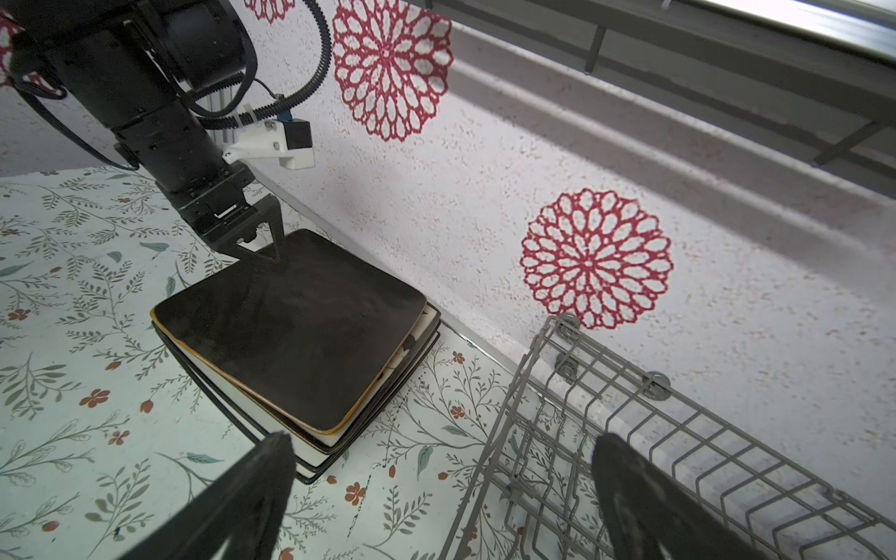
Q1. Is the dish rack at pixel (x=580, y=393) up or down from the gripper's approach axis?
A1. Down

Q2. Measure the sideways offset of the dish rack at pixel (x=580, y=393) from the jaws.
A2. Right: 18.9cm

